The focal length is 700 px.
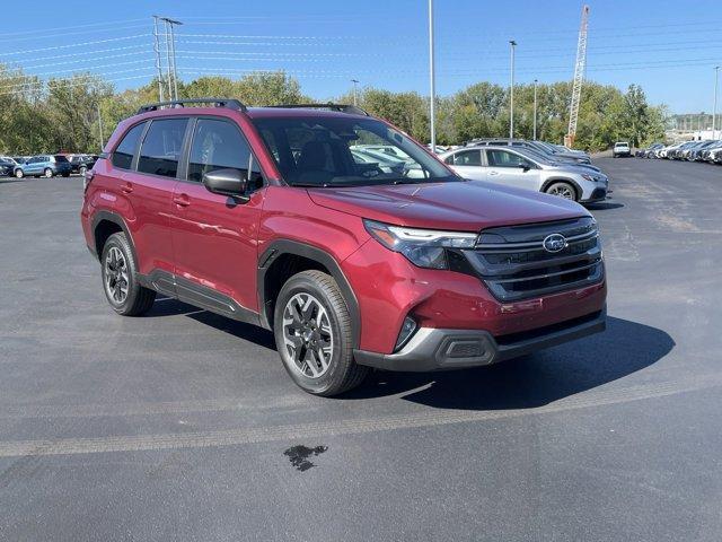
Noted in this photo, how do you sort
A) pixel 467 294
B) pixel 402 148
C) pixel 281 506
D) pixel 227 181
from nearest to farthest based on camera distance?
1. pixel 281 506
2. pixel 467 294
3. pixel 227 181
4. pixel 402 148

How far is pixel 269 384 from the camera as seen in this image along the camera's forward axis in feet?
15.8

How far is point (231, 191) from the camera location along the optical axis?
4.70 metres

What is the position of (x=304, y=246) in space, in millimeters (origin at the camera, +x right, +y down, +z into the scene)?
(-352, -150, 4328)

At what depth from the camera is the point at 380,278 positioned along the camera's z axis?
3.90 meters

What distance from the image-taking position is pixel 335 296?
4.20 metres

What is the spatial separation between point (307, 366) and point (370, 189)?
1237 mm

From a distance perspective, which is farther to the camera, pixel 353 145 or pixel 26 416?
pixel 353 145

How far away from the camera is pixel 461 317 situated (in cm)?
385

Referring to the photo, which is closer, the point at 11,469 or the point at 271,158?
the point at 11,469

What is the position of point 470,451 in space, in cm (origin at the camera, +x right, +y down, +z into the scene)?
(59, 96, 375)

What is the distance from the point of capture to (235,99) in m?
5.45

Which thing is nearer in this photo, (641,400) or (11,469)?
(11,469)

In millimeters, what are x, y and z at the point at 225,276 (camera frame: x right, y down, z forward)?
(-987, 37, 5086)

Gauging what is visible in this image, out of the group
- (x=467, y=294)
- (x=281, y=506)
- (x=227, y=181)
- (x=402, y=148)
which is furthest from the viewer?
(x=402, y=148)

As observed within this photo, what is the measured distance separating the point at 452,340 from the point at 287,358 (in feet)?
4.33

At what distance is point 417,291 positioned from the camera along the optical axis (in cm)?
381

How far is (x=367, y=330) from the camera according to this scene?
158 inches

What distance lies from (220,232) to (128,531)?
2.43 meters

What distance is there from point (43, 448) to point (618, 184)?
80.0 feet

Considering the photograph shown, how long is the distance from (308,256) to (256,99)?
7048 centimetres

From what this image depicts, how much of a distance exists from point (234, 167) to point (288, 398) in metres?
1.70

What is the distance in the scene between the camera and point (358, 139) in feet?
17.9
